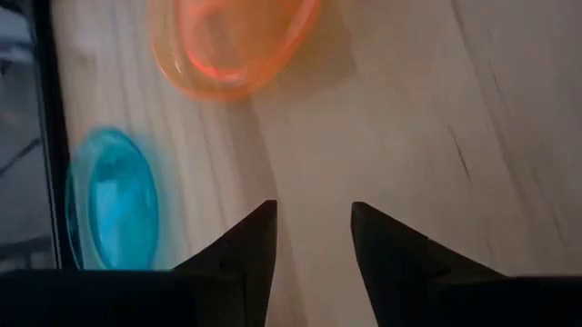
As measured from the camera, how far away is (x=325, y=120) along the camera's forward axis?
0.148 meters

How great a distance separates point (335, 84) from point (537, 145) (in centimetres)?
8.5

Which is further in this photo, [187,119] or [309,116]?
[187,119]

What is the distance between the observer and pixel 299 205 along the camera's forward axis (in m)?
0.156

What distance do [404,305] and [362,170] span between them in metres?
0.076

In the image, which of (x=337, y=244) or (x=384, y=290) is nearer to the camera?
(x=384, y=290)

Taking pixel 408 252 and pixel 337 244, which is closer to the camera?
pixel 408 252

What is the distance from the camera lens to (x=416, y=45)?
0.126 meters

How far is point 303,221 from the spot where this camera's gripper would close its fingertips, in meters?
0.046

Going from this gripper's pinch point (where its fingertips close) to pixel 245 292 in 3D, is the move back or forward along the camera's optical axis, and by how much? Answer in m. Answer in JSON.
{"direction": "back", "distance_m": 0.051}

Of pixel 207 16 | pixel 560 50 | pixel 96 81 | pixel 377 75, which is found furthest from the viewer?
pixel 96 81

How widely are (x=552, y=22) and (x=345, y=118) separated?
8.2cm

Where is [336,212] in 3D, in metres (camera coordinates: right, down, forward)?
(0.021, 0.022, 0.145)

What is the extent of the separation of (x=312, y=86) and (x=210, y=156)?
82 millimetres

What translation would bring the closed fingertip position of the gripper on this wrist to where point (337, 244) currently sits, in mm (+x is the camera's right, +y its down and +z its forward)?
(12, 19, 35)

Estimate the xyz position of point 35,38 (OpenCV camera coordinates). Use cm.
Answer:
(-29.6, -14.7, 33.4)

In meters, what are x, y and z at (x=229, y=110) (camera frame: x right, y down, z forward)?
(-0.039, -0.035, 0.182)

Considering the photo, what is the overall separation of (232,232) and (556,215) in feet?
0.364

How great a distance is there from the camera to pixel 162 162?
21.7 centimetres

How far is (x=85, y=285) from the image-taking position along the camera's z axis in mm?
34

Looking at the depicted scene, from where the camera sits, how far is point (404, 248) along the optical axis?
0.069m

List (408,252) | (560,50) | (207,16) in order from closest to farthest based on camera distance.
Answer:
1. (408,252)
2. (560,50)
3. (207,16)

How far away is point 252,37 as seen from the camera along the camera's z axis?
6.82 inches

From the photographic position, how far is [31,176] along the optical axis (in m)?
0.327

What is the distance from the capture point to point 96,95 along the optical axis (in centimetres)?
26.9

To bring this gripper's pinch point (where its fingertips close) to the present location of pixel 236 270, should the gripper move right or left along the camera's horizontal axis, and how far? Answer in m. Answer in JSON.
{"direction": "left", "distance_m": 0.021}

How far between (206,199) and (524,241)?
6.47 inches
